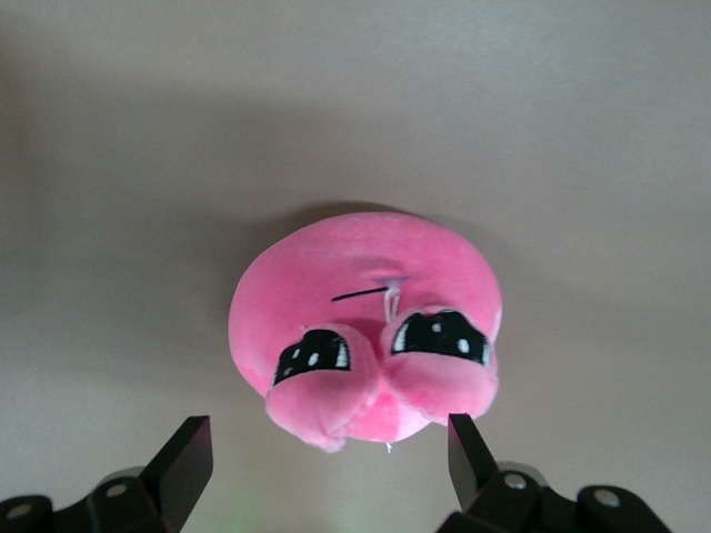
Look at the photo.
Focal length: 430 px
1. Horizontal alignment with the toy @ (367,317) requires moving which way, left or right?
Should be right.
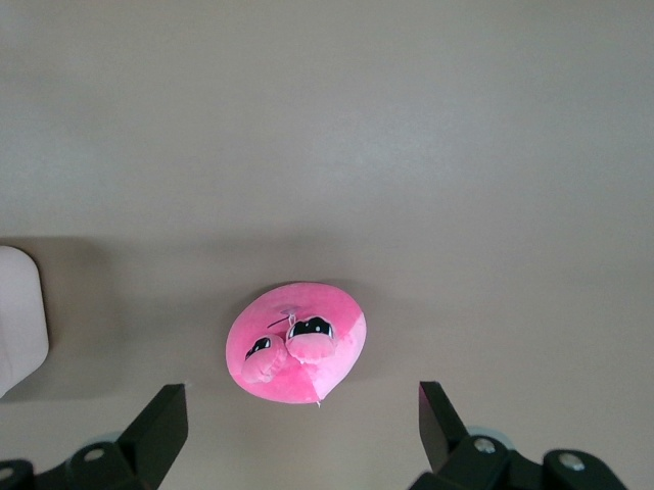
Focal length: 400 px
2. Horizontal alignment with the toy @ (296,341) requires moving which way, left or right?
Should be left.
